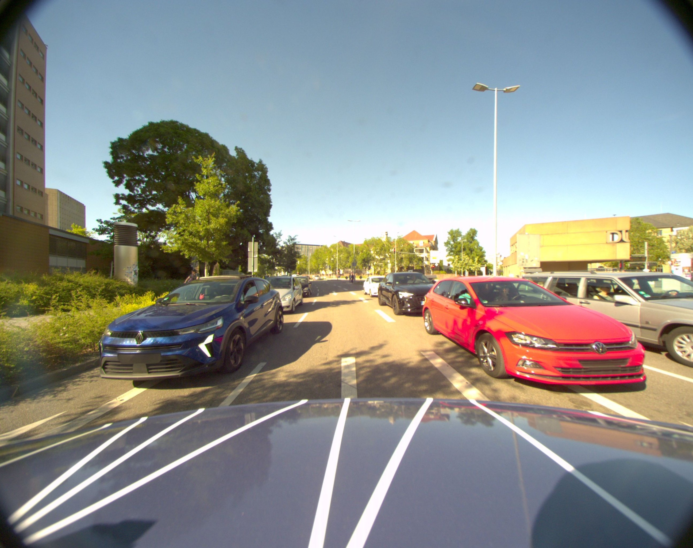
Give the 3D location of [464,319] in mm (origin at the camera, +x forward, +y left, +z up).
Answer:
(4203, -2011, -729)

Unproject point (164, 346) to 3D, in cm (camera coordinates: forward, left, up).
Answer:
(311, 234, -90)

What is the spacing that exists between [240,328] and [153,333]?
1.25 metres

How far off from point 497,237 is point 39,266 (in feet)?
98.4

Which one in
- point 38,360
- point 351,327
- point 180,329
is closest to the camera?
point 180,329

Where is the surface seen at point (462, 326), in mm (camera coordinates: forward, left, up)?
(4210, -1977, -849)

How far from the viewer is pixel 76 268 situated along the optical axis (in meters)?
21.3

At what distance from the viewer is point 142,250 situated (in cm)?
1689

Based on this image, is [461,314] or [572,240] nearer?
[461,314]

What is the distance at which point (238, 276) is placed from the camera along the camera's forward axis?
44.8m

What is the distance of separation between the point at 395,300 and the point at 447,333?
430 cm

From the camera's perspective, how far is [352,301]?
15.1m

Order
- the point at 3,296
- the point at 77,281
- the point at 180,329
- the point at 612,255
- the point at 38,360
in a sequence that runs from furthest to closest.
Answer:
1. the point at 612,255
2. the point at 77,281
3. the point at 3,296
4. the point at 38,360
5. the point at 180,329

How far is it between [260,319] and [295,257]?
28.9m

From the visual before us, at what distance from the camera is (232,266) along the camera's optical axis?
4015cm

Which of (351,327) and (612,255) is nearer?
(351,327)

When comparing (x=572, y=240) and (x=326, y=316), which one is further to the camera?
(x=572, y=240)

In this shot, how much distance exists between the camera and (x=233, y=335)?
3944 millimetres

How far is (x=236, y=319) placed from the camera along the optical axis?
4.33m

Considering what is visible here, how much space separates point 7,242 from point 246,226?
726 inches

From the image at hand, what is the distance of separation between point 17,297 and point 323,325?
36.5ft

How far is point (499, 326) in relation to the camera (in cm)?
338

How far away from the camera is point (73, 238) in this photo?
2057cm
